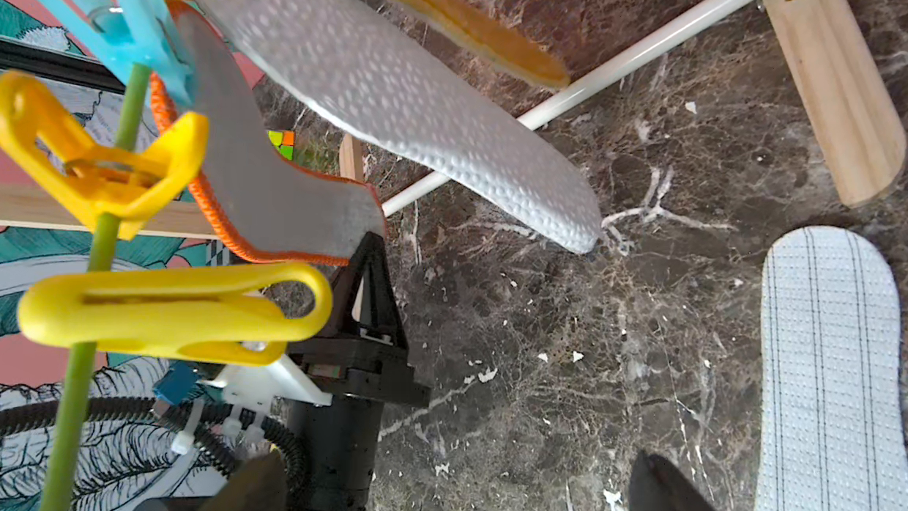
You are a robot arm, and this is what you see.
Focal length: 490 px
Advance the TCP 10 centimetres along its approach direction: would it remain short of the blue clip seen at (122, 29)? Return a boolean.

false

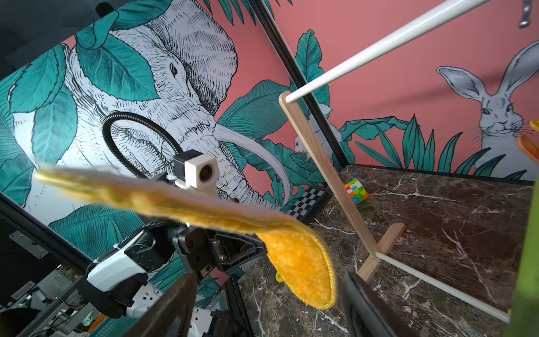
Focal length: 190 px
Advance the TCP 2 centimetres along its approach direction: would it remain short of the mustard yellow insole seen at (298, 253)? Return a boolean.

true

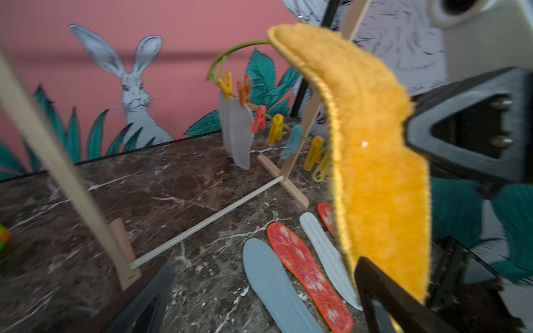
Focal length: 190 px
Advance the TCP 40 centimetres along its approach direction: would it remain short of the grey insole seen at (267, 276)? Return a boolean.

false

